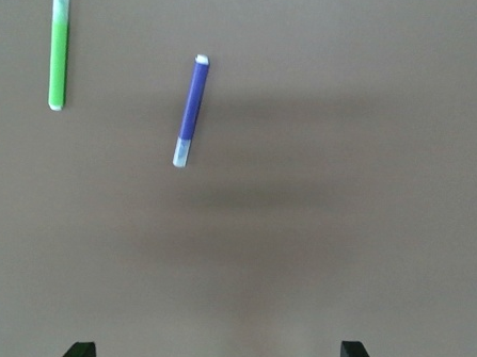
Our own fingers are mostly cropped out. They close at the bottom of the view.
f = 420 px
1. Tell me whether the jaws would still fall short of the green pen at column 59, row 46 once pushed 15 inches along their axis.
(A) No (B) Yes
(A) No
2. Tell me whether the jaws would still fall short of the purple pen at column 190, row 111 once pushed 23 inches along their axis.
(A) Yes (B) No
(B) No
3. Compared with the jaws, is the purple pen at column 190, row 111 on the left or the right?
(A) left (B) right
(A) left
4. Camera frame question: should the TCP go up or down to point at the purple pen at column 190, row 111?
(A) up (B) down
(A) up
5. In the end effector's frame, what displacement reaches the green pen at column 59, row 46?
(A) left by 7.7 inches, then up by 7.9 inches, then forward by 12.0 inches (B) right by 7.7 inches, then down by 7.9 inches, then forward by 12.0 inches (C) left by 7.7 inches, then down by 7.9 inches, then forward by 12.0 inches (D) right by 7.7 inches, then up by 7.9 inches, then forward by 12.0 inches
(A) left by 7.7 inches, then up by 7.9 inches, then forward by 12.0 inches
